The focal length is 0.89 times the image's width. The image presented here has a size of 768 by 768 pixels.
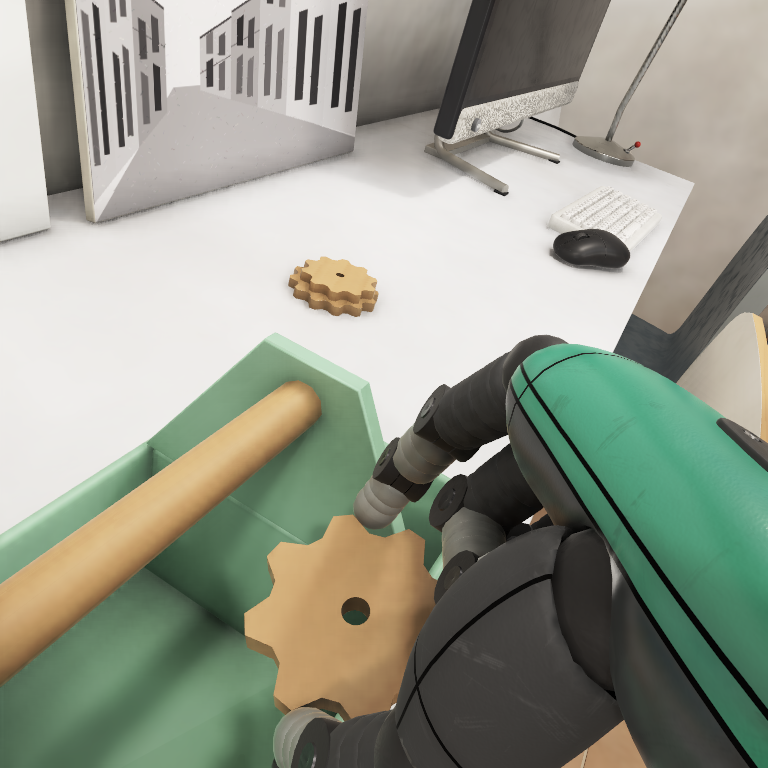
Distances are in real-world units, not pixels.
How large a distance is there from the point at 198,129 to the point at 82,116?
146 mm

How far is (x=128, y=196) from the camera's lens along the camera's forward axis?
0.649 metres

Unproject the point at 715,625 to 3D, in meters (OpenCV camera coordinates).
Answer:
(0.036, 0.026, 0.075)

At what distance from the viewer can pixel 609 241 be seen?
0.875 metres

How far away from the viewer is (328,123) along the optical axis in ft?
3.037

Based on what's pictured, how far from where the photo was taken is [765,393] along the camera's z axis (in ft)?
1.747

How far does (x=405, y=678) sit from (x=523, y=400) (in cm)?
5.2

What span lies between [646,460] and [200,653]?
0.271 m

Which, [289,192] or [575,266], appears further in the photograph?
[575,266]

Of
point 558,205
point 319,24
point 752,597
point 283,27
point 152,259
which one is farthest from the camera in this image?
point 558,205

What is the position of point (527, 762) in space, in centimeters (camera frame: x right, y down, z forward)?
(2.1, 5.4, 9.8)

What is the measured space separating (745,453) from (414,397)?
0.439 m

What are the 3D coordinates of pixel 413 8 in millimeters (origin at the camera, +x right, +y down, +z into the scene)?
(49, -618, 1131)

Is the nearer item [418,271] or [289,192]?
[418,271]

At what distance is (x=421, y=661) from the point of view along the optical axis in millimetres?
107

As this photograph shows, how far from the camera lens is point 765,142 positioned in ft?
6.032

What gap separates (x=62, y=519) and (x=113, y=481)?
2.6 cm

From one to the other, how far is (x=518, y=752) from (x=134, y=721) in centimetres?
23.6

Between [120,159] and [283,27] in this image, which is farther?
[283,27]

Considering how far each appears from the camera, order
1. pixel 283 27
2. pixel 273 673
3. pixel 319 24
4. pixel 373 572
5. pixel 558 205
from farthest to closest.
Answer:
pixel 558 205, pixel 319 24, pixel 283 27, pixel 273 673, pixel 373 572

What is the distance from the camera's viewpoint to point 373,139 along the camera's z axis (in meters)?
1.101

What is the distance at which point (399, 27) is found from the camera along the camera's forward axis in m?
1.119

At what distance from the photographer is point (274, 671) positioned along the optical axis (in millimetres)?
315
